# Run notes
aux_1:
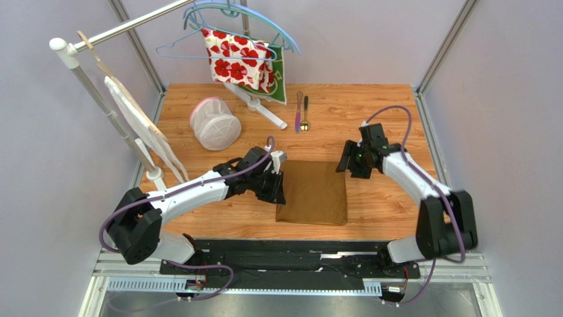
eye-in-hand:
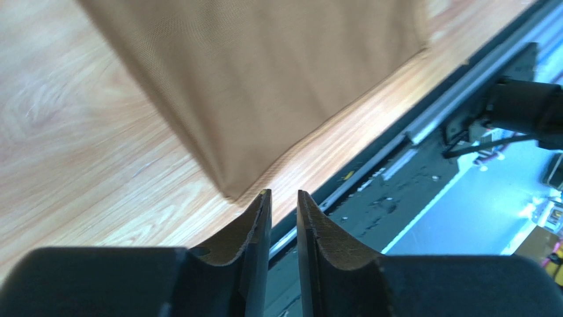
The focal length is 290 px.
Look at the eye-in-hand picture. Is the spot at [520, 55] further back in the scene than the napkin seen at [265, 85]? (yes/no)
yes
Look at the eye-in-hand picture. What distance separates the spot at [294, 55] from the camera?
I'd estimate 21.5 centimetres.
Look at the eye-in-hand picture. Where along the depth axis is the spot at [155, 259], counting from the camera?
Roughly 3.2 centimetres.
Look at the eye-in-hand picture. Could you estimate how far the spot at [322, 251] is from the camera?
It's about 7.2 centimetres away.
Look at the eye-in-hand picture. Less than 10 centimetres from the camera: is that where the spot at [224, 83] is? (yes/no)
no
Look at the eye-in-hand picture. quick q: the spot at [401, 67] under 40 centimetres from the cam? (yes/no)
yes
